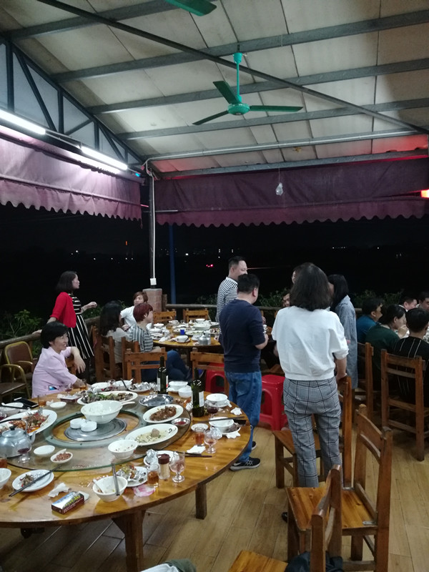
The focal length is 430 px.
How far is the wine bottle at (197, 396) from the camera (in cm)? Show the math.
Endpoints: (196, 369), (198, 417)
Actual span ~ 30.6 cm
Span in the image = sqrt((198 - 196)**2 + (417 - 369)**2) = 48 px
Depth = focal length * actual span / span in the image = 430 * 30.6 / 48 = 274.1 cm
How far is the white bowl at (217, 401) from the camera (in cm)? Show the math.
Endpoints: (205, 398), (229, 402)
Actual span ~ 16.4 cm
Span in the image = sqrt((229 - 205)**2 + (402 - 398)**2) = 24 px
Depth = focal length * actual span / span in the image = 430 * 16.4 / 24 = 293.8 cm
